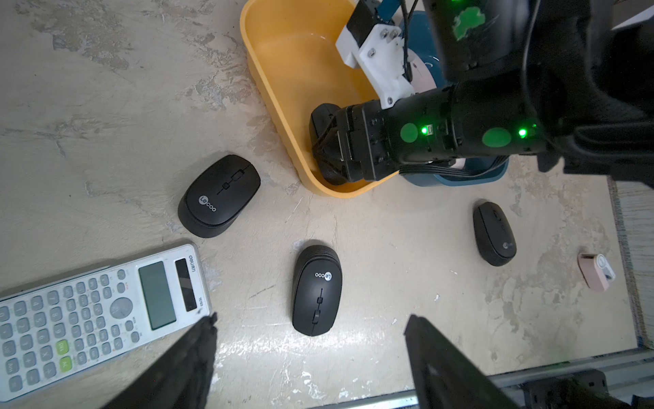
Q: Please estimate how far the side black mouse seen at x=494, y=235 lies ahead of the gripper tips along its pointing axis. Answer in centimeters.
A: 23.6 cm
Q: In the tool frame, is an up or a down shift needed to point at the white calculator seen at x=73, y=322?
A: Down
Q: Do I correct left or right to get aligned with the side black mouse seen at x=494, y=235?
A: Right
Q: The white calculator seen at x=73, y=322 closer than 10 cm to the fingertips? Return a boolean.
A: False
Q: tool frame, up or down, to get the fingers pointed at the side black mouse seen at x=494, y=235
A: Down
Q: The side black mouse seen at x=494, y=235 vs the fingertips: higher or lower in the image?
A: Higher
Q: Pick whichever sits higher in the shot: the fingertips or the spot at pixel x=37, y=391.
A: The fingertips
